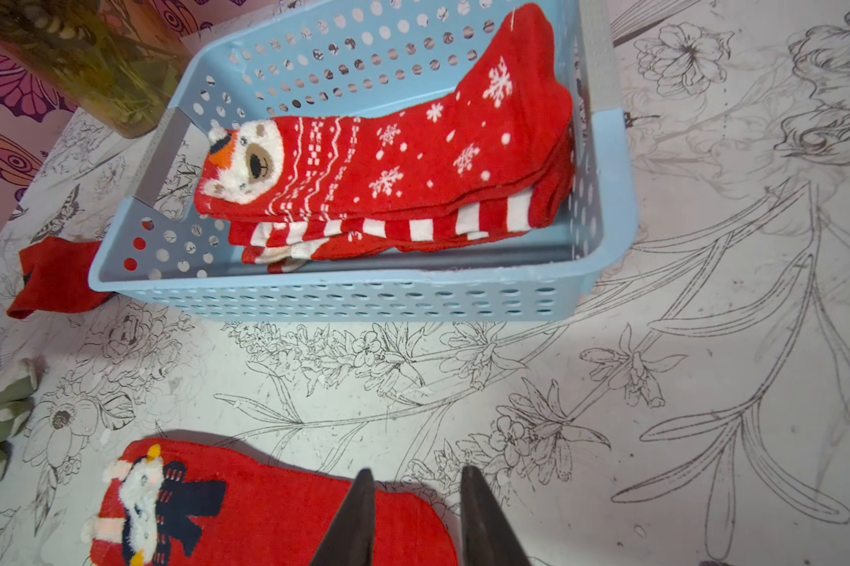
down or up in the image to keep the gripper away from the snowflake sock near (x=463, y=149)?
down
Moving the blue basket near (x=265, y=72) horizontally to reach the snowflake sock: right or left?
right
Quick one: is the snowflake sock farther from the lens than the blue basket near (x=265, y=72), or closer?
closer
